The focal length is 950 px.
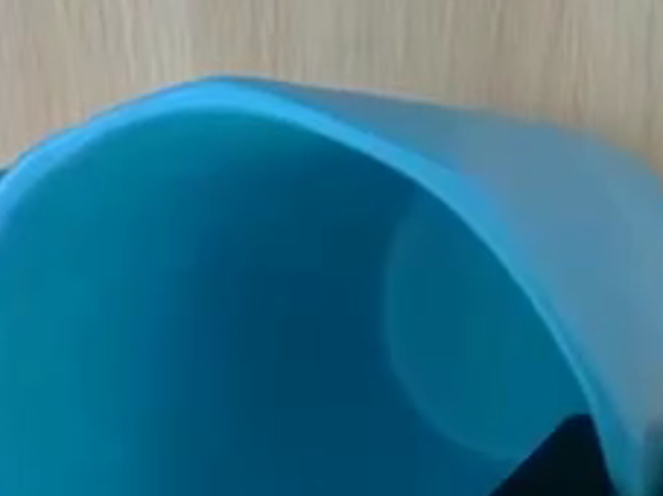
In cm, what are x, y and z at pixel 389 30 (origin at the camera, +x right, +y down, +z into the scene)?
(1.3, -4.4, 19.6)

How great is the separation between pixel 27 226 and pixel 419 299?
7.2cm

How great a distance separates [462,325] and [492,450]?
24 millimetres

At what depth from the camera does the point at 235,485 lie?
0.492 ft

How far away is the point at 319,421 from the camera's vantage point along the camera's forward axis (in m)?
0.162

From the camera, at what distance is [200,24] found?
0.696 feet

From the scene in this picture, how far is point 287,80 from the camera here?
20.6 cm

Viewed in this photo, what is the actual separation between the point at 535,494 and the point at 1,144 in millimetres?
186

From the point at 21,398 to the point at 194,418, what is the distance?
0.089 feet

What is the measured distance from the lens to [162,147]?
0.122 m

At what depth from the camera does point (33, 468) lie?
0.428 feet

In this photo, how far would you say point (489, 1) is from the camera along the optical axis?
0.187 meters

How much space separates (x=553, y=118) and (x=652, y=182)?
0.079 ft

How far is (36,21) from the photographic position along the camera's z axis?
228 millimetres

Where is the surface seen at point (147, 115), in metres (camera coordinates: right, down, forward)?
(-0.019, -0.014, 0.110)

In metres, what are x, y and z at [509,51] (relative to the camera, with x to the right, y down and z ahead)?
(0.035, -0.039, 0.187)

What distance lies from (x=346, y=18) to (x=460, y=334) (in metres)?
0.071

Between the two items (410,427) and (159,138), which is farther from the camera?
(410,427)

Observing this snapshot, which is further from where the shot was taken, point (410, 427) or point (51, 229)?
point (410, 427)

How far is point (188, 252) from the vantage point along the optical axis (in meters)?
0.142
